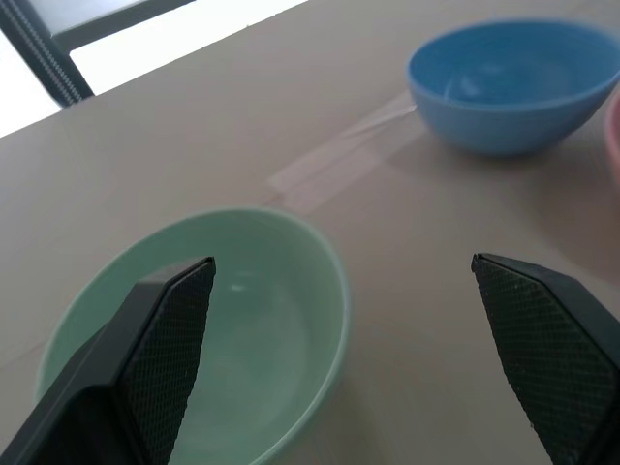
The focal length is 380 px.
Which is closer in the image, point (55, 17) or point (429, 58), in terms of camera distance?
point (429, 58)

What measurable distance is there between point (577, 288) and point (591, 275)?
6.37 inches

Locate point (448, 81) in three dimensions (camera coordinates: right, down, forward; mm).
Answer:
(120, -133, 330)

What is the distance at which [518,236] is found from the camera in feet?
0.748

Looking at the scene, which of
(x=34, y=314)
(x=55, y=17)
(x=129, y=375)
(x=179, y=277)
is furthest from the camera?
(x=55, y=17)

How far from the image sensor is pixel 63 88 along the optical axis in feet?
2.550

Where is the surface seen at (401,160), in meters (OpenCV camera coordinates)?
(0.073, -0.059, 0.306)

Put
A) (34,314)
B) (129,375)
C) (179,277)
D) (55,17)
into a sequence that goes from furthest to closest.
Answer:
(55,17) > (34,314) > (179,277) > (129,375)

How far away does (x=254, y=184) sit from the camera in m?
0.330

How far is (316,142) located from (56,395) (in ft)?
1.036

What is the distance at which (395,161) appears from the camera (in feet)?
1.006

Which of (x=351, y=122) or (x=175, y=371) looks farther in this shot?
(x=351, y=122)

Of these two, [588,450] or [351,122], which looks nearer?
[588,450]

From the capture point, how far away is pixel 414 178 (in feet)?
0.942

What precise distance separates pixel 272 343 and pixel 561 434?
0.151 metres

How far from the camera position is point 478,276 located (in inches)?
3.96

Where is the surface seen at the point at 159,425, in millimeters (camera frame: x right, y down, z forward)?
(-27, 34, 67)

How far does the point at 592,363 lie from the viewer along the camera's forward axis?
6.1cm

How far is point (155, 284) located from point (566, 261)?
21.9cm

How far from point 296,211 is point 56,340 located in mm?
174

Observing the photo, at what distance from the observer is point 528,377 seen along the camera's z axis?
0.078 meters

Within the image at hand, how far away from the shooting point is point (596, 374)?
0.200 ft

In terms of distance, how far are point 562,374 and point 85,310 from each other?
0.197 meters
